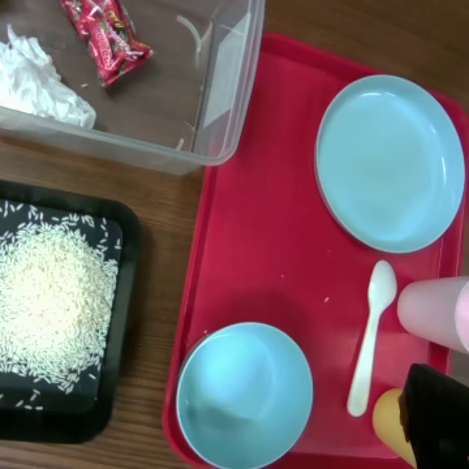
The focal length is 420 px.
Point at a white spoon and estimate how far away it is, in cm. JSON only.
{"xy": [384, 282], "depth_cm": 43.6}
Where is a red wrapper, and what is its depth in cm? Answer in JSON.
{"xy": [100, 20], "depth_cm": 35.0}
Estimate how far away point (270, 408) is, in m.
0.383
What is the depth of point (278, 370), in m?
0.386
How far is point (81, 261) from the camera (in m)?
0.357
